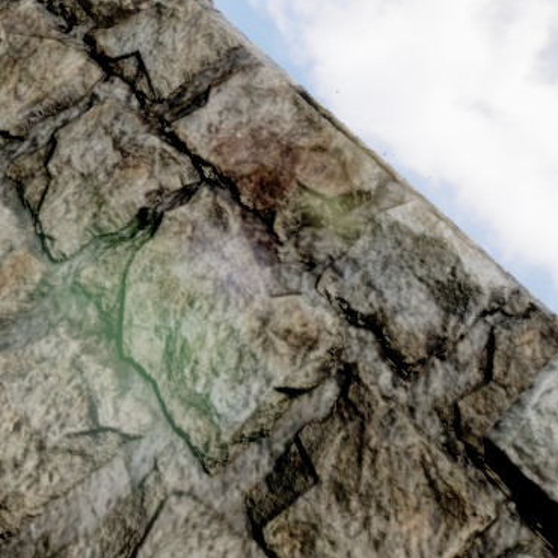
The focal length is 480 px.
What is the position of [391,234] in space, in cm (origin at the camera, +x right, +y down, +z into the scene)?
(27, -11, 112)

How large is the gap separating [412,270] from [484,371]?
26 centimetres

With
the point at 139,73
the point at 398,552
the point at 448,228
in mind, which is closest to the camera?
the point at 398,552

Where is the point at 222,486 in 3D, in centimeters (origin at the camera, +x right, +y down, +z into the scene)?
(-11, 40, 97)

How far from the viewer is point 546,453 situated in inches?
36.3

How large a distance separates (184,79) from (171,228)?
46 cm

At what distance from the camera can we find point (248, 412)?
1.01 metres

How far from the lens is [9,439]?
1.03m

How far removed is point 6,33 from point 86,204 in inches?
26.5

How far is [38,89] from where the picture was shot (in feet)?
4.34

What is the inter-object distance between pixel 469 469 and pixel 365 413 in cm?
22

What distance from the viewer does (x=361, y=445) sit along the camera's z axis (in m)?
0.98

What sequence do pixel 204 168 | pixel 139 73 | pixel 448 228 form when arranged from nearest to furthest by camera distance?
pixel 448 228 → pixel 204 168 → pixel 139 73

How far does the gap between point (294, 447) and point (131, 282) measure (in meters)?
0.51

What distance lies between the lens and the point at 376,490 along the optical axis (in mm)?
955

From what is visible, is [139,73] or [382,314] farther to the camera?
[139,73]

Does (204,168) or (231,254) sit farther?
(204,168)

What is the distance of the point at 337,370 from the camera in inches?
40.6

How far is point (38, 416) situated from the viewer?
104cm

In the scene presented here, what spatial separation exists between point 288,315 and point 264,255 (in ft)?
0.51

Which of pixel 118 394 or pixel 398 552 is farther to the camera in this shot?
pixel 118 394

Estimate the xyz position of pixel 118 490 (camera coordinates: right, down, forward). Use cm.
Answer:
(-31, 41, 98)

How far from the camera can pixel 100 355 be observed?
1072mm
